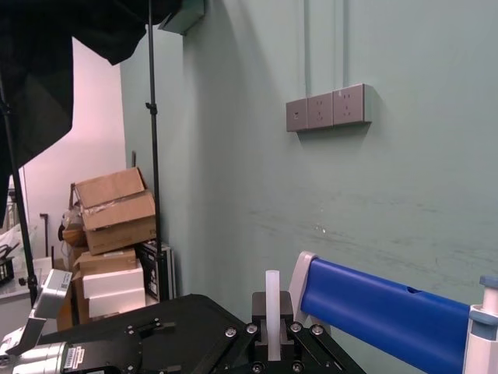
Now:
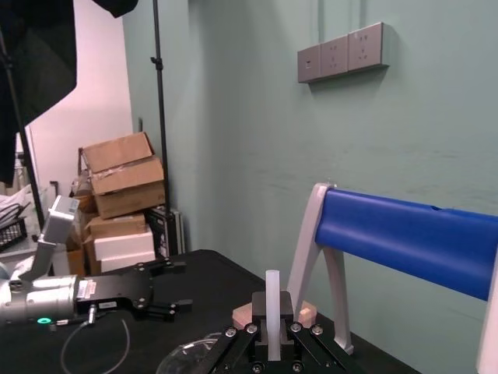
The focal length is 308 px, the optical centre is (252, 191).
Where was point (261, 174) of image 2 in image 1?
[251, 215]
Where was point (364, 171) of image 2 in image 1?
[351, 219]
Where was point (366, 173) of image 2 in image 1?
[352, 221]
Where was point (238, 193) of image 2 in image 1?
[229, 232]
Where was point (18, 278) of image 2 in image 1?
[5, 353]
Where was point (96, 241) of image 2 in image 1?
[84, 278]
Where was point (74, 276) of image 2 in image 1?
[62, 345]
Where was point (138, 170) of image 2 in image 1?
[130, 205]
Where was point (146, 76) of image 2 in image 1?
[141, 112]
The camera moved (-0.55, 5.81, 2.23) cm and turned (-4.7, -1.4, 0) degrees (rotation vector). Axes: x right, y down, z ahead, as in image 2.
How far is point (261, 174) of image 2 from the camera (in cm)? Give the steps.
Match in image 1: (251, 215)
Lens distortion: small
Corrected for the turn = (251, 215) rotated by (4.7, 1.4, 0) degrees = (259, 190)
Shift in y = 190 − 174 = 16 px
Pixels from centre = 190 − 191 = -1 px
Depth = (focal length × move down − pixels from centre × move ahead) / shift = (308 × 5.81 − (-1) × 2.23) / 16 = (1789.48 − (-2.23)) / 16 = 1791.71 / 16 = 112.0 cm
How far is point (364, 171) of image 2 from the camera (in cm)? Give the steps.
Match in image 1: (351, 219)
Lens distortion: small
Corrected for the turn = (351, 219) rotated by (4.7, 1.4, 0) degrees = (359, 194)
Shift in y = 194 − 171 = 23 px
Pixels from centre = 194 − 191 = 3 px
Depth = (focal length × move down − pixels from centre × move ahead) / shift = (308 × 5.81 − 3 × 2.23) / 23 = (1789.48 − 6.69) / 23 = 1782.79 / 23 = 77.5 cm
